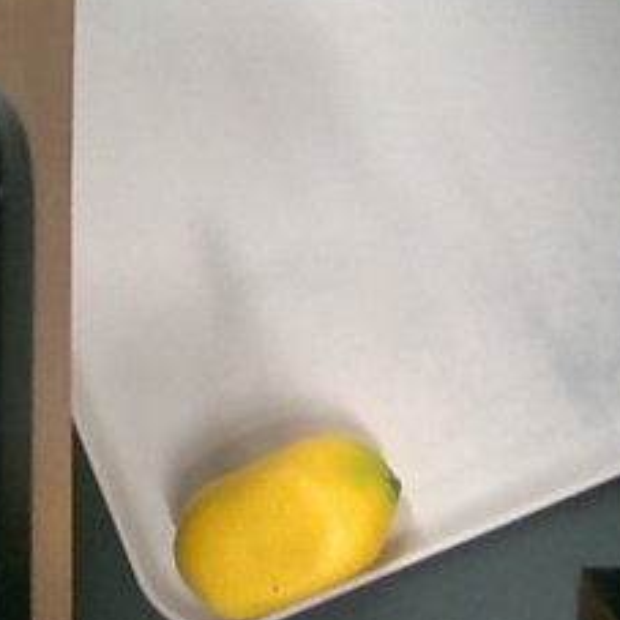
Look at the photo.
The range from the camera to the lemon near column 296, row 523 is 13.8 in.
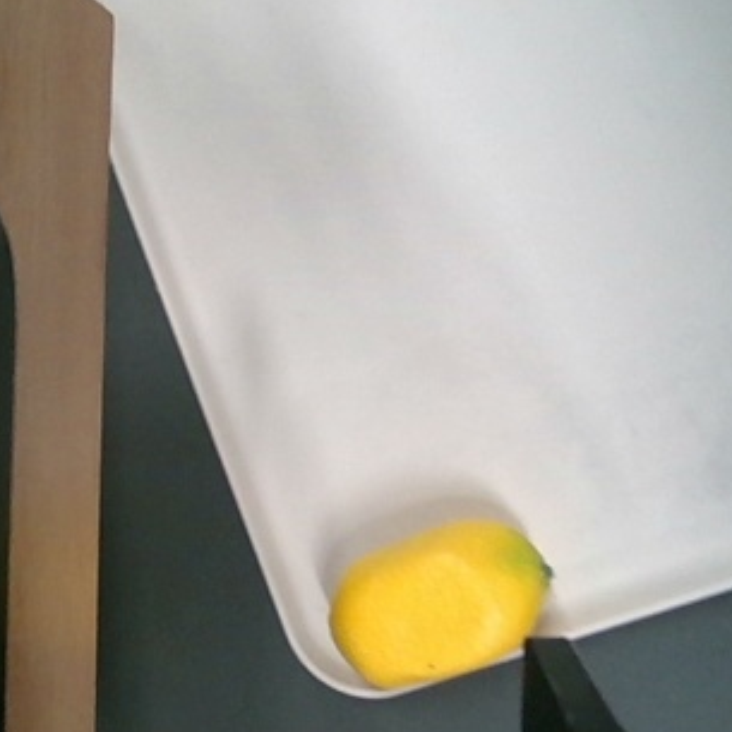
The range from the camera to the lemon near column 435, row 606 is 12.6 in.
